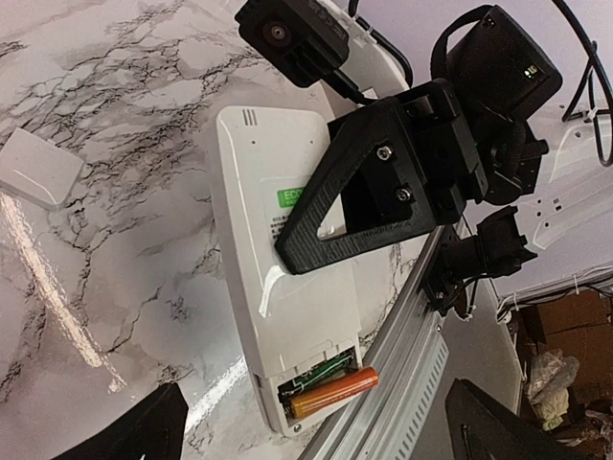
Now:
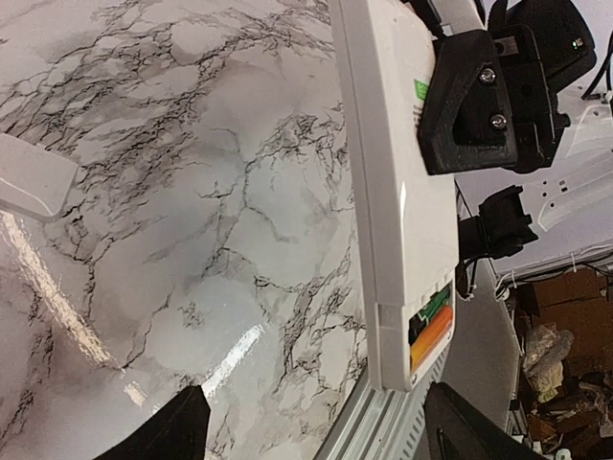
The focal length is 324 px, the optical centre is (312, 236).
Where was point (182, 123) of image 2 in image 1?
[183, 131]
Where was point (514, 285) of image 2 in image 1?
[516, 307]
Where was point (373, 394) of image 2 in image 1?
[360, 405]
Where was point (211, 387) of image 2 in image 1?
[193, 380]
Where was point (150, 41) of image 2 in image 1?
[159, 55]
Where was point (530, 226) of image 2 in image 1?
[526, 247]
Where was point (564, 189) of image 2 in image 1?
[558, 207]
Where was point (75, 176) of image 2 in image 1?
[80, 172]
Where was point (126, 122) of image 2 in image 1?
[131, 127]
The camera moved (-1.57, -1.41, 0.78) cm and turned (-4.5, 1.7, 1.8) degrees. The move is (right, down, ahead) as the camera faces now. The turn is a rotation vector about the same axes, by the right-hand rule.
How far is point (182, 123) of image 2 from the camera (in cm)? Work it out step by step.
Match in image 1: (183, 131)
Lens distortion: too large to triangulate
Depth by eye: about 21.8 cm
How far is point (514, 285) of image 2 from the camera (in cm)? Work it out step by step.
Match in image 1: (516, 307)
Lens distortion: too large to triangulate
Depth by eye: about 65.9 cm
